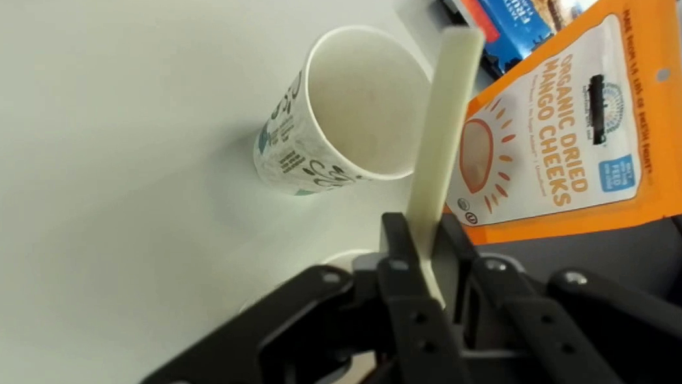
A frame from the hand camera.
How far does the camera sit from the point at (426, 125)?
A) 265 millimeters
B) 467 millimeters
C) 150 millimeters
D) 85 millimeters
C

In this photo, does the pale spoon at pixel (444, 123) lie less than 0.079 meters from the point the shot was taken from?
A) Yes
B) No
B

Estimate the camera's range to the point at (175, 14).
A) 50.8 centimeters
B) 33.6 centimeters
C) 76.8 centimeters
B

